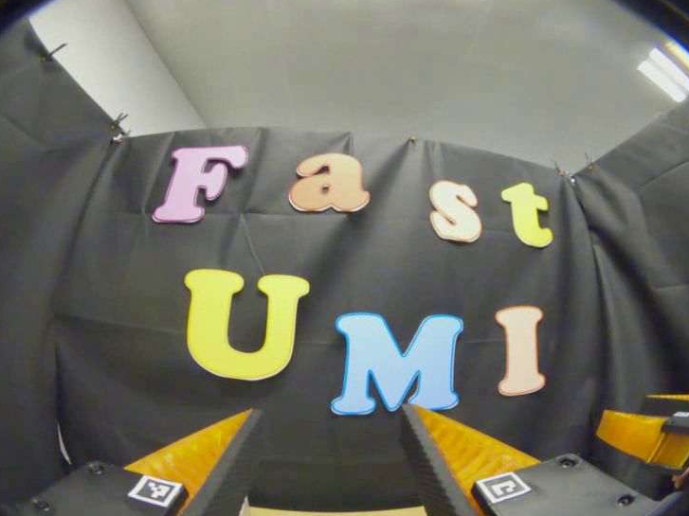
shallower of the point at column 267, row 229 and the point at column 409, row 367: The point at column 409, row 367
further back: the point at column 190, row 143 or the point at column 123, row 107: The point at column 123, row 107
the point at column 337, row 476 observed depth: 26 inches
measured depth of the point at column 353, row 115: 92 inches
the point at column 208, row 229 camera depth: 36 inches
